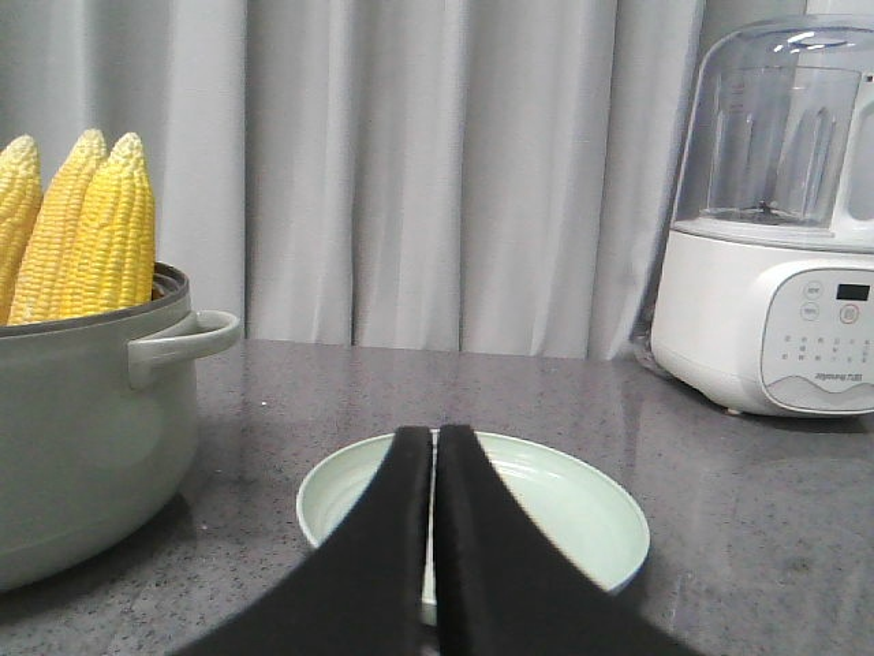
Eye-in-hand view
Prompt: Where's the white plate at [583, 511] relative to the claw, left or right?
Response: Right

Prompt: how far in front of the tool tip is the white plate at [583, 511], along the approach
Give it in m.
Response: 0.239 m

